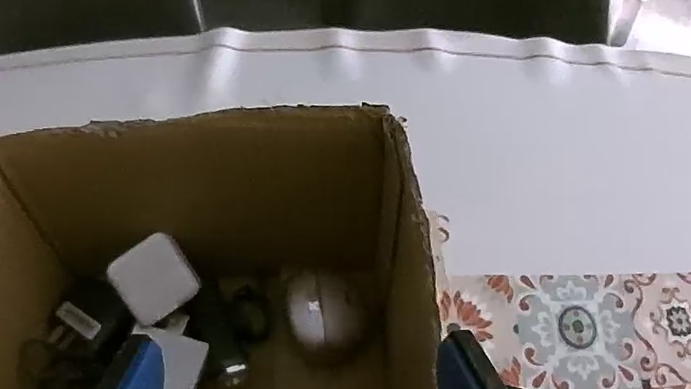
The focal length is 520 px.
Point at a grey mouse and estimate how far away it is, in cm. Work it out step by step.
Pixel: (325, 315)
Edge pixels: (320, 272), (330, 353)
Size in pixels = sqrt((330 - 320)^2 + (353 - 272)^2) = 82 px
Physical size: about 5.1 cm
Depth = focal length * physical size / size in pixels = 520 * 5.1 / 82 = 32.3 cm
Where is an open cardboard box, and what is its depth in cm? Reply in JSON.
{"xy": [19, 184], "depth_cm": 28.3}
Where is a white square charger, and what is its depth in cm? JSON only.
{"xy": [152, 279], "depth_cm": 29.4}
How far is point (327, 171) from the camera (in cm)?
27.1
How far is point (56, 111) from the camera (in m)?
0.507
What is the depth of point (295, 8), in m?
1.817
